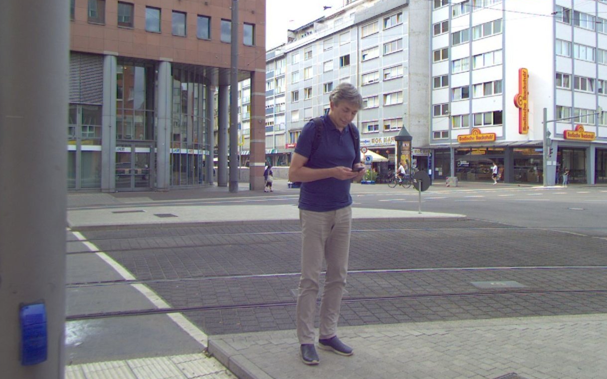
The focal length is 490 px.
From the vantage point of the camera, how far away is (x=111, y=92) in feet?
81.1

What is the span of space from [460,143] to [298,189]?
4965 cm

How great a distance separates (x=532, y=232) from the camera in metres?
10.9

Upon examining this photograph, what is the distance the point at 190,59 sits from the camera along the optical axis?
2662cm

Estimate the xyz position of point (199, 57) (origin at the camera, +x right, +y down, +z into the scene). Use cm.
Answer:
(-581, -710, 2691)

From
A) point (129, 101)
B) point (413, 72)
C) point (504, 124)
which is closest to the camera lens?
point (129, 101)

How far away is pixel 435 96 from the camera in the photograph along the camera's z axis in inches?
2066

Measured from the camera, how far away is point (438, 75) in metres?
52.1

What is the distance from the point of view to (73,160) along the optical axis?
24.2 metres

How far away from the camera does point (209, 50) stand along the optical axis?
2710 centimetres

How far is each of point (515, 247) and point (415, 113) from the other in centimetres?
4569

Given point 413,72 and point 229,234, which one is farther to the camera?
point 413,72

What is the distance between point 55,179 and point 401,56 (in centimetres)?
5370

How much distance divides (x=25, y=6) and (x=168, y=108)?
88.8ft

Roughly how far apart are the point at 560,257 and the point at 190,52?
2290 centimetres

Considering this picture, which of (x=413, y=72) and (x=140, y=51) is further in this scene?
(x=413, y=72)

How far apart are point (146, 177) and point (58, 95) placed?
26.4 meters

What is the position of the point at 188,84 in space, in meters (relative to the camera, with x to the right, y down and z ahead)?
(-6.89, -6.11, 29.14)

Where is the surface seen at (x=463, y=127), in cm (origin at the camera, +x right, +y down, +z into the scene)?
(1630, -608, 4940)

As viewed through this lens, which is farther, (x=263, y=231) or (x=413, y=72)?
(x=413, y=72)

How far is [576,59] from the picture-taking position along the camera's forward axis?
43.4 metres

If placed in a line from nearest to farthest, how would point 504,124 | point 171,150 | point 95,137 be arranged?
point 95,137 → point 171,150 → point 504,124

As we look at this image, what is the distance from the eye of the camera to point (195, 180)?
98.6 feet
